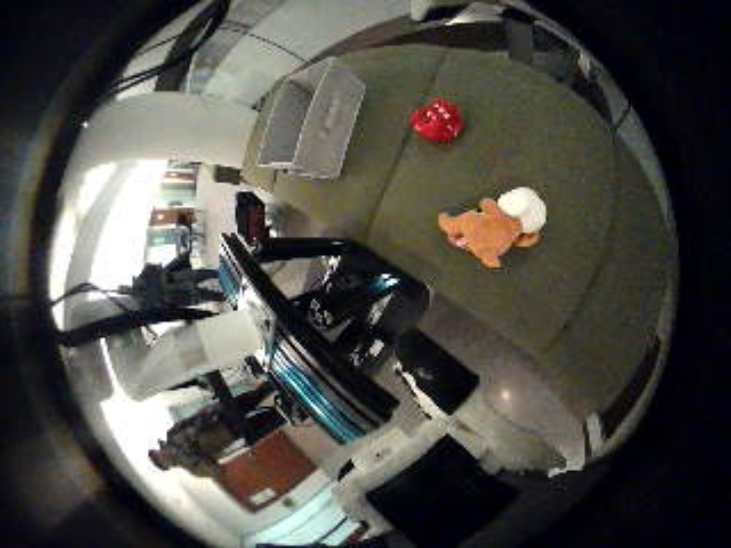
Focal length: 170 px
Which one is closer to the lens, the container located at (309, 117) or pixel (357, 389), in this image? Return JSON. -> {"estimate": "pixel (357, 389)"}
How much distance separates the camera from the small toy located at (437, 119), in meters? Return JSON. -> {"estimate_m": 0.267}
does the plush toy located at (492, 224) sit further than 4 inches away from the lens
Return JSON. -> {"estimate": true}
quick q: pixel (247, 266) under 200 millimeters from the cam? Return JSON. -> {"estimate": false}
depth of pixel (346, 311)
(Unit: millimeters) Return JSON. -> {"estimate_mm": 296}
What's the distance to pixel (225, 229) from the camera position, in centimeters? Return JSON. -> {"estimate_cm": 263.1}
